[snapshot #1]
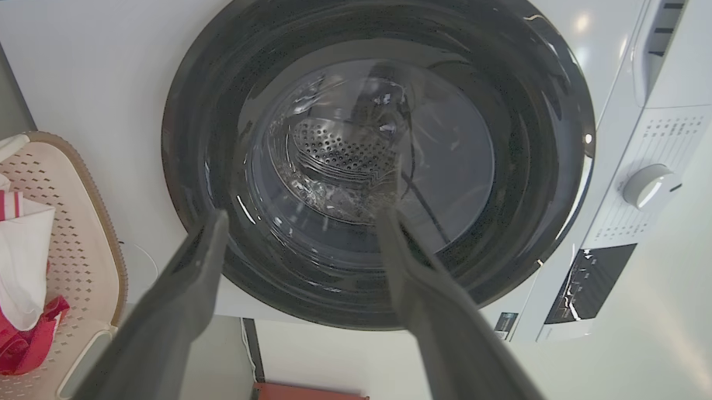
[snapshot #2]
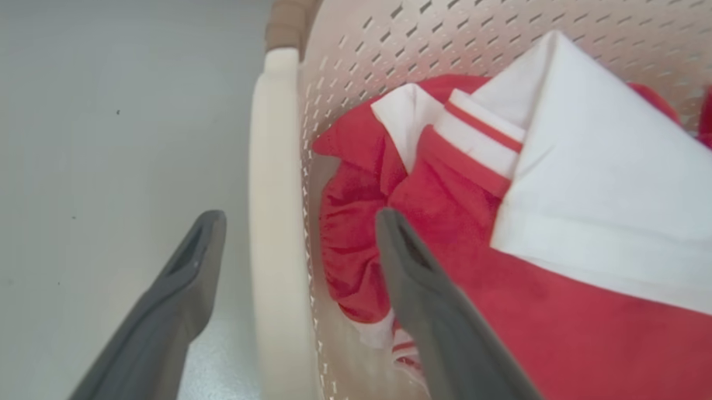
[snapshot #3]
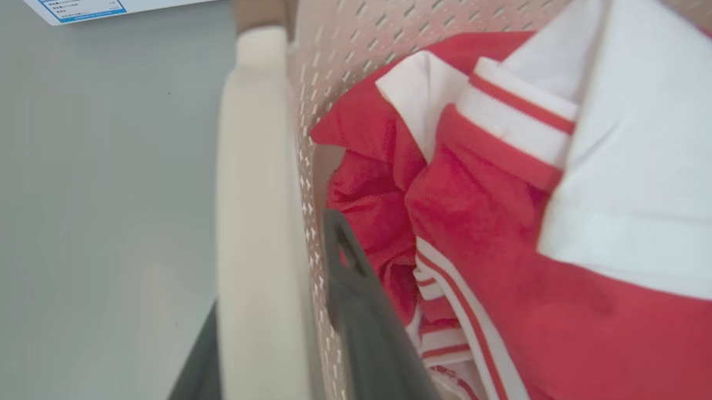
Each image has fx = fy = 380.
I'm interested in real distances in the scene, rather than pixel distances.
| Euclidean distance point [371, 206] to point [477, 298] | 5.6 centimetres |
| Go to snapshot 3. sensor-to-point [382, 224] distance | 17.5 centimetres |
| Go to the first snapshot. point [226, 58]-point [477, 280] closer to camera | Point [226, 58] |
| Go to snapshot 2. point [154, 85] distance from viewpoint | 21.6 centimetres |
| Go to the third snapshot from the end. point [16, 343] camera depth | 39.3 centimetres |
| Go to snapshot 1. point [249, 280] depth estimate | 54.5 centimetres |
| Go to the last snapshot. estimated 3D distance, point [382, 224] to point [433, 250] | 2.5 centimetres |
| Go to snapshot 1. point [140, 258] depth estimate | 58.6 centimetres |
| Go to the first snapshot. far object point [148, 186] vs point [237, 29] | Point [148, 186] |
